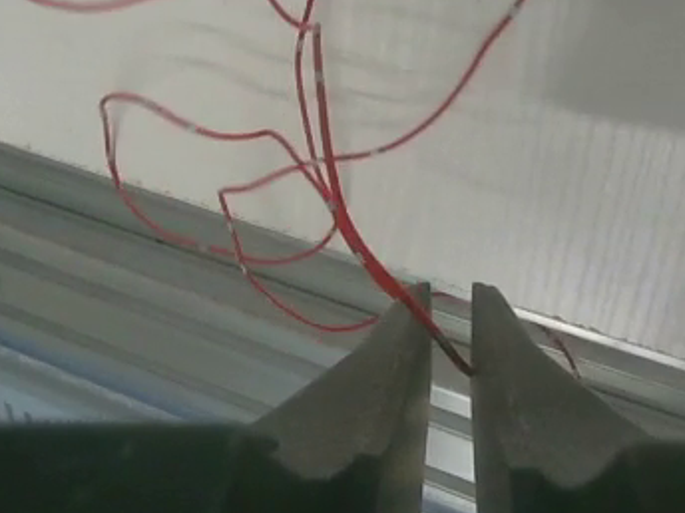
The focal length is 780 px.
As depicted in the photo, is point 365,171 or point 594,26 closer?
point 594,26

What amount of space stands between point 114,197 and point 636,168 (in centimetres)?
17.7

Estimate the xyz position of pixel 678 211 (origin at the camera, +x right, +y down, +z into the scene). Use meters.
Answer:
(0.083, -0.011, 0.183)

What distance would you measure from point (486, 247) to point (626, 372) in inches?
2.11

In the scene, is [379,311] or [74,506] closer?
[74,506]

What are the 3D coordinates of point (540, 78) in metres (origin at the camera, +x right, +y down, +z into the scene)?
(0.048, -0.043, 0.181)

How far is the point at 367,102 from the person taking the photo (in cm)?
20.8

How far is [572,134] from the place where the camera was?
185mm

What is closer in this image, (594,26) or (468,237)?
(594,26)

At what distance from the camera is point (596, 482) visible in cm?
4.2

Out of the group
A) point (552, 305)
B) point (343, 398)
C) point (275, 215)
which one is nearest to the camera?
point (343, 398)

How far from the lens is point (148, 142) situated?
0.255 m

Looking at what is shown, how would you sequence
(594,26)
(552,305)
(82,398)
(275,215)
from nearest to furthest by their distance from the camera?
(594,26) < (552,305) < (275,215) < (82,398)

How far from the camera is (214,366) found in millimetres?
302

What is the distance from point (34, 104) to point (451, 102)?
0.149m

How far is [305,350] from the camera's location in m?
0.274

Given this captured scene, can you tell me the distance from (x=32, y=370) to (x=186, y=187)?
0.502 ft

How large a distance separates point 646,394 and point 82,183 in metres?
0.198

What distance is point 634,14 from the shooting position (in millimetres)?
163

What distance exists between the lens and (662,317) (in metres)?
0.201

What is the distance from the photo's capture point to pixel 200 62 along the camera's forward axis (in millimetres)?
228

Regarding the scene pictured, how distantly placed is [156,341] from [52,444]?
0.282 metres

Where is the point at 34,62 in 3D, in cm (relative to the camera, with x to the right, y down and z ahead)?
(-9.7, -6.2, 25.9)
